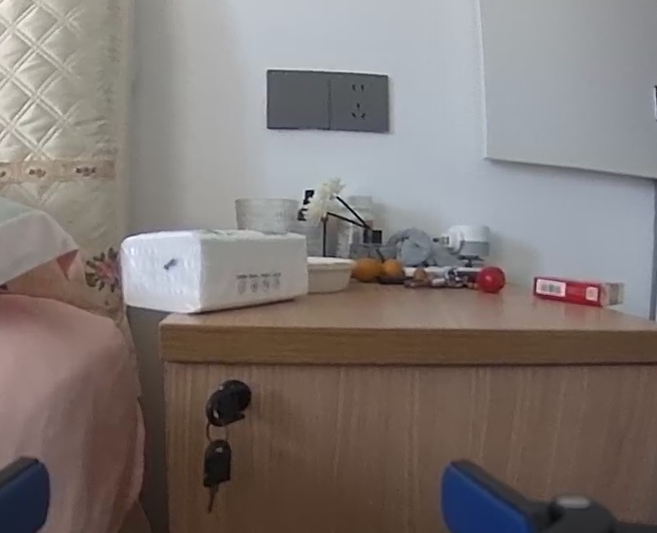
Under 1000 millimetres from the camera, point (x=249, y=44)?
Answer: yes
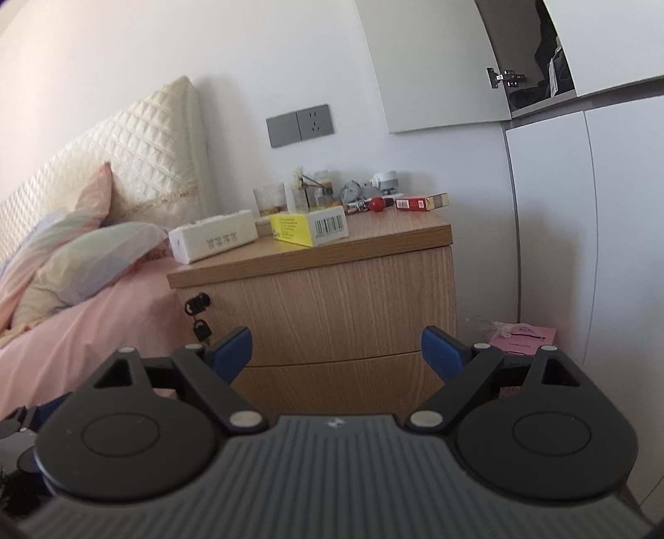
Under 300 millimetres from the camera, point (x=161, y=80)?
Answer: no
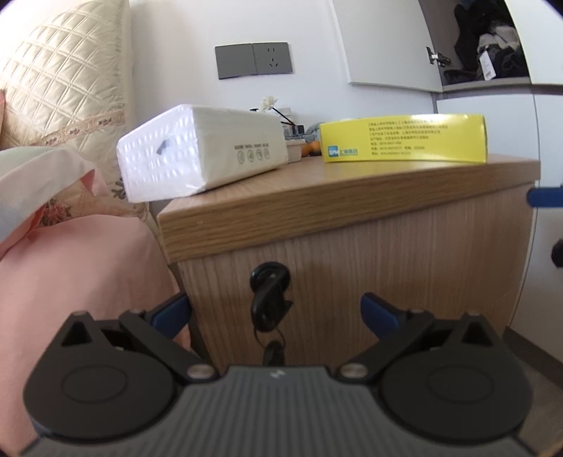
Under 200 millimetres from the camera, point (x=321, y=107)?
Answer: no
